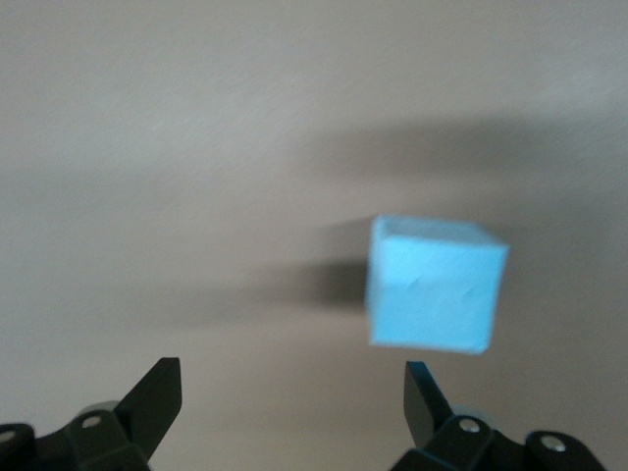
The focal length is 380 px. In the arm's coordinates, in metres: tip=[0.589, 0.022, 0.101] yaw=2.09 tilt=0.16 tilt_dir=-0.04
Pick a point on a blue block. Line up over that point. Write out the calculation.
Blue block: pixel (437, 285)
Spot straight below the gripper: (313, 300)
Gap right in the picture ≈ 0.069 m
Gap up in the picture ≈ 0.030 m
Picture right, in the arm's axes = (cos(yaw), sin(yaw)) = (cos(2.09), sin(2.09)) = (-0.496, 0.868)
Picture up, in the arm's axes = (-sin(yaw), cos(yaw)) = (-0.868, -0.496)
Move = gap right · picture right + gap up · picture up = 0.069 · (-0.496, 0.868) + 0.030 · (-0.868, -0.496) = (-0.060, 0.045) m
Goal = tip + move = (0.589, 0.022) + (-0.060, 0.045) = (0.529, 0.067) m
Distance to move = √((-0.060)² + 0.045²) = 0.075 m
Already lined up (within 0.02 m)? 0.075 ≥ 0.02, so no
